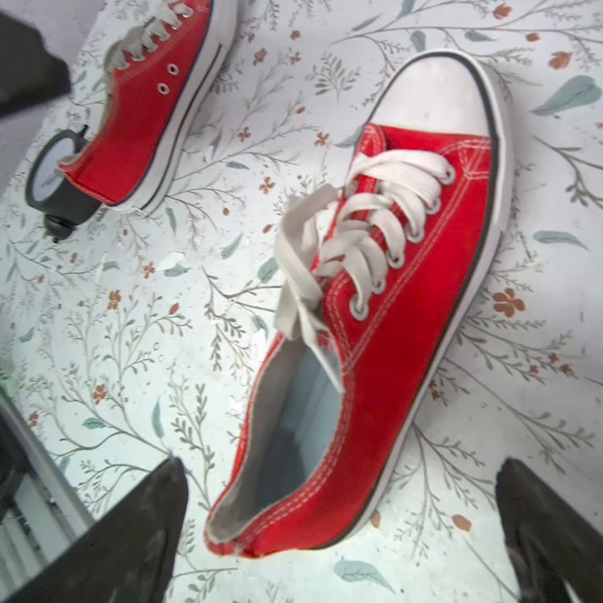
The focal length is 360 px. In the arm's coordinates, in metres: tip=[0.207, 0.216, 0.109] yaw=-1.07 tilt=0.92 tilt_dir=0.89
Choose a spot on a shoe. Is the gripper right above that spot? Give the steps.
Shoe: at (380, 289)
Going straight down, the gripper lands at: (433, 455)
Gap right in the image ≈ -0.003 m
Gap up in the image ≈ 0.064 m
Image right, in the arm's axes = (cos(yaw), sin(yaw)) = (cos(-1.07), sin(-1.07)) = (0.480, -0.877)
Image up, in the arm's axes = (-sin(yaw), cos(yaw)) = (0.877, 0.480)
Move = gap right · image right + gap up · image up = -0.003 · (0.480, -0.877) + 0.064 · (0.877, 0.480) = (0.055, 0.033) m
Goal = tip + move = (0.207, 0.216) + (0.055, 0.033) = (0.262, 0.249) m
Distance to move = √(0.055² + 0.033²) = 0.064 m
Lined up (within 0.02 m)? 0.064 ≥ 0.02, so no
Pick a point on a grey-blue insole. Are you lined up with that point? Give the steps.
Grey-blue insole: at (310, 414)
Going straight down, the gripper lands at: (433, 455)
Gap right in the image ≈ -0.038 m
Gap up in the image ≈ 0.018 m
Image right, in the arm's axes = (cos(yaw), sin(yaw)) = (cos(-1.07), sin(-1.07)) = (0.480, -0.877)
Image up, in the arm's axes = (-sin(yaw), cos(yaw)) = (0.877, 0.480)
Move = gap right · image right + gap up · image up = -0.038 · (0.480, -0.877) + 0.018 · (0.877, 0.480) = (-0.002, 0.042) m
Goal = tip + move = (0.207, 0.216) + (-0.002, 0.042) = (0.205, 0.258) m
Distance to move = √((-0.002)² + 0.042²) = 0.042 m
Lined up (within 0.02 m)? 0.042 ≥ 0.02, so no
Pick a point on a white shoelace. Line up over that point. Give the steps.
White shoelace: at (141, 38)
Going straight down, the gripper lands at: (433, 455)
Gap right in the image ≈ -0.213 m
Gap up in the image ≈ 0.309 m
Image right, in the arm's axes = (cos(yaw), sin(yaw)) = (cos(-1.07), sin(-1.07)) = (0.480, -0.877)
Image up, in the arm's axes = (-sin(yaw), cos(yaw)) = (0.877, 0.480)
Move = gap right · image right + gap up · image up = -0.213 · (0.480, -0.877) + 0.309 · (0.877, 0.480) = (0.169, 0.335) m
Goal = tip + move = (0.207, 0.216) + (0.169, 0.335) = (0.376, 0.551) m
Distance to move = √(0.169² + 0.335²) = 0.375 m
Lined up before the move (within 0.02 m)? 0.375 ≥ 0.02, so no
